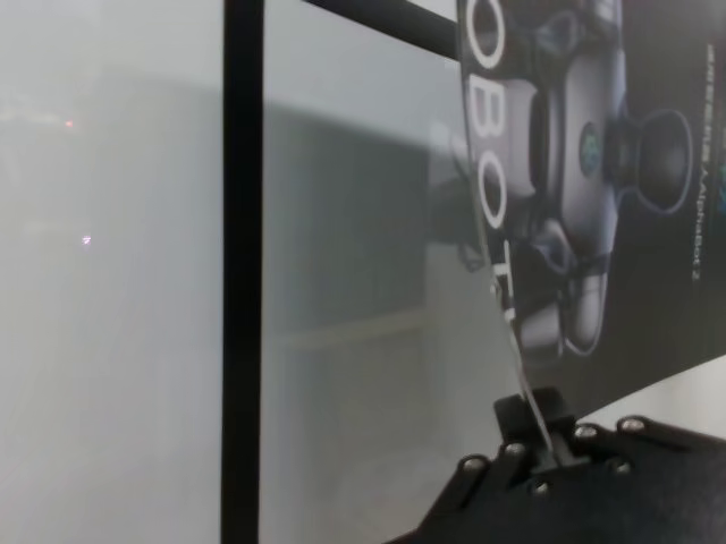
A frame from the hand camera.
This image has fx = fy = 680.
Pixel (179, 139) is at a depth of 20 cm.
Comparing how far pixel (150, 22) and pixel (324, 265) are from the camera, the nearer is pixel (150, 22).
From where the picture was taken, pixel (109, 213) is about 18 cm away.
